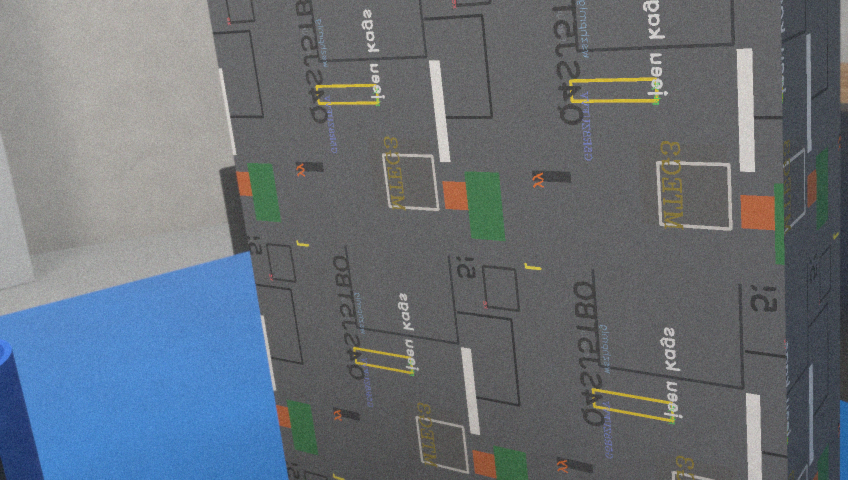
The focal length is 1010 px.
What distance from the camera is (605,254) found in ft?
0.914

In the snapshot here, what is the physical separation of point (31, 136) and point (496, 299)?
3543mm

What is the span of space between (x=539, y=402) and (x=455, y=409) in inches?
1.30

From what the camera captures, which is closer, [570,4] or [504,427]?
[570,4]

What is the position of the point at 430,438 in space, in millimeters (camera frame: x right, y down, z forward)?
(2, 67, 338)

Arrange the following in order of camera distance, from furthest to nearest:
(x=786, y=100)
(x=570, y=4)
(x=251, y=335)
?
1. (x=251, y=335)
2. (x=570, y=4)
3. (x=786, y=100)

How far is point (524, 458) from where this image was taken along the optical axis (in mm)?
317

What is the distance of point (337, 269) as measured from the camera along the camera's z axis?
340 millimetres

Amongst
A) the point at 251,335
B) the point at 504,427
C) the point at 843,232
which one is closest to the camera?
the point at 504,427

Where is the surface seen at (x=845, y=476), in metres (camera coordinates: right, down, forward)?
(0.187, 0.105, 0.446)

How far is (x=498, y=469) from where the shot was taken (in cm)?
32.5

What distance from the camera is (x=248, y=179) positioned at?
0.352 m

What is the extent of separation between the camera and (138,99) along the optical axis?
3.582 meters

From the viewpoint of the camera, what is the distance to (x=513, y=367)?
30.9 centimetres

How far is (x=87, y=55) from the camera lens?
3509mm

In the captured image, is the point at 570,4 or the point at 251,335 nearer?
the point at 570,4

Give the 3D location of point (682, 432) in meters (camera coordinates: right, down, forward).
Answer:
(0.072, 0.054, 0.281)

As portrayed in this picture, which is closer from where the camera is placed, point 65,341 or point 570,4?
point 570,4

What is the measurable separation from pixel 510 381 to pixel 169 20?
135.96 inches

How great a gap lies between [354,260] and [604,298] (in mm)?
90

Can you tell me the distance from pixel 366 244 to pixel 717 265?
11.7 cm

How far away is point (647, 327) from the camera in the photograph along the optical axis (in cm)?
27.8

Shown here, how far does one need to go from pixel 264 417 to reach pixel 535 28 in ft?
1.188
